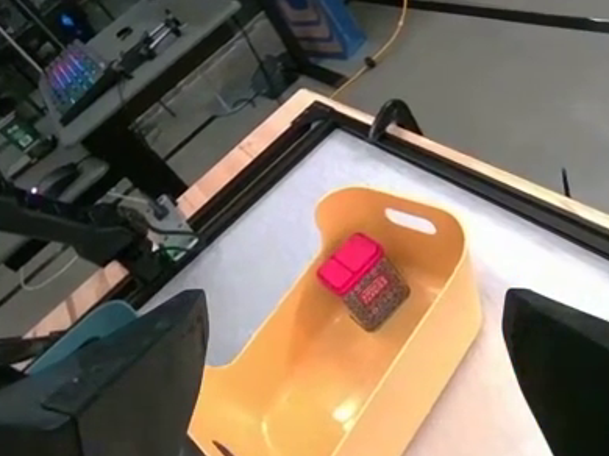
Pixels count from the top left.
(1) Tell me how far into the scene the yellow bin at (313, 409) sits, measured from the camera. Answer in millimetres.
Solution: 514 millimetres from the camera.
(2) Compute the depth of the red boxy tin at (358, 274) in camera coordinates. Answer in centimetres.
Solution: It's about 48.9 centimetres away.
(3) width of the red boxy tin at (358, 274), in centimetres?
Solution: I'd say 5.8 centimetres.
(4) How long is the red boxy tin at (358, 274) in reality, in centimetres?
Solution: around 8.9 centimetres
